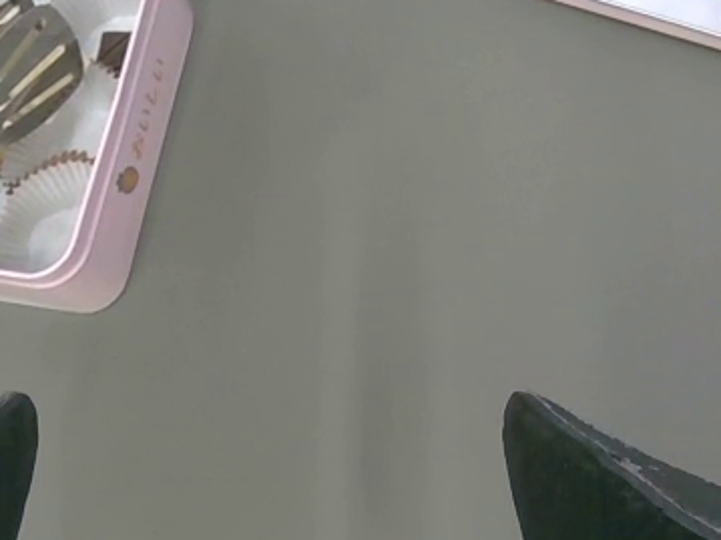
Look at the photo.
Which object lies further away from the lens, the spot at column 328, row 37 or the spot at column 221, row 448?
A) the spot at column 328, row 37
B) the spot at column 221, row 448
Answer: A
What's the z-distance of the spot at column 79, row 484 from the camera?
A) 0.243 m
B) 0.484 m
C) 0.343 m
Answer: C
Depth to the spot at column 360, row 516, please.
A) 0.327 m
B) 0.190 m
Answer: A
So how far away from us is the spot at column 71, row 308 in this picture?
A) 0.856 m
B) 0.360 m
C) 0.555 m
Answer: B
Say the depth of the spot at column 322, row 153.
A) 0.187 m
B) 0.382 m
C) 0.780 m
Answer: B
